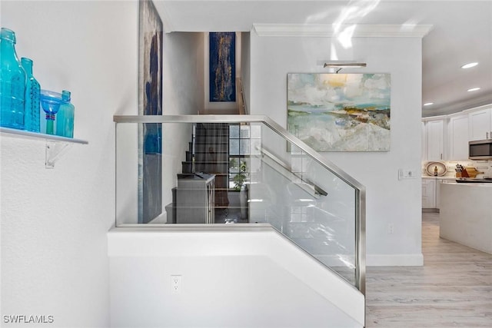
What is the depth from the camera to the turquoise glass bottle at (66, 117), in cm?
112.4
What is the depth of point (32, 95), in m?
0.930
